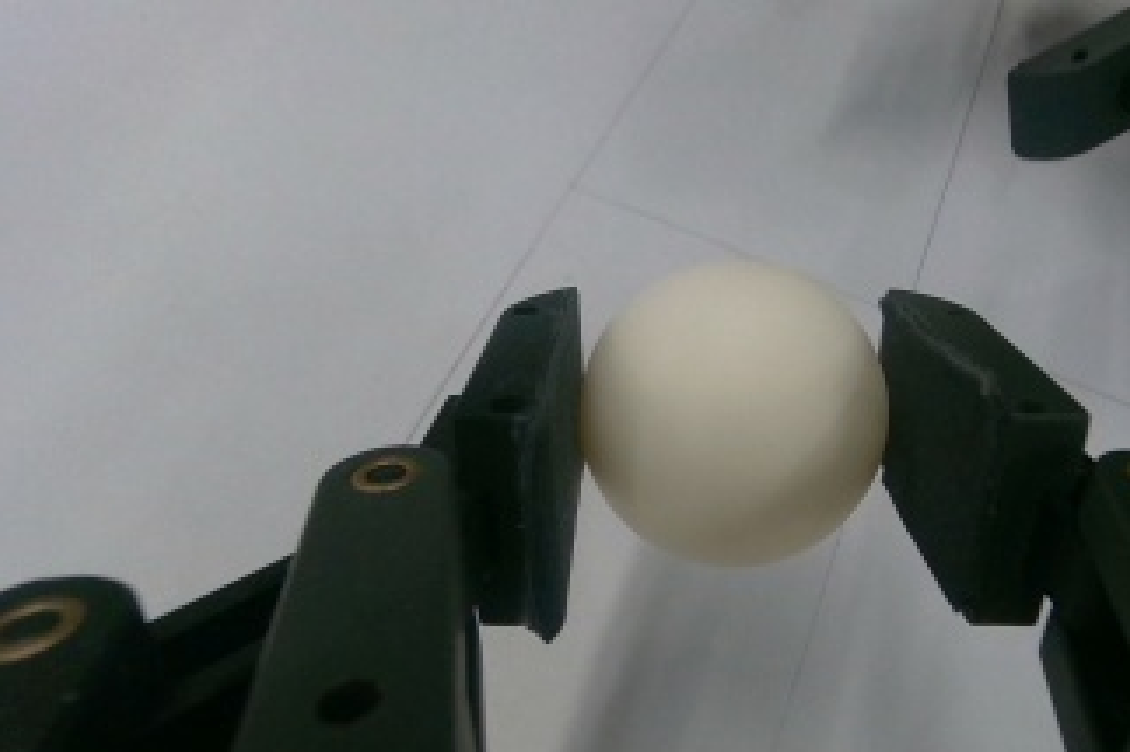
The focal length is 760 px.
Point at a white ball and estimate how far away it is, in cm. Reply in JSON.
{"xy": [736, 393], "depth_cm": 7.7}
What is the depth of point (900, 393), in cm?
8.5
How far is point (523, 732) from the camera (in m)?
0.136
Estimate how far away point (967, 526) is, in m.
0.071
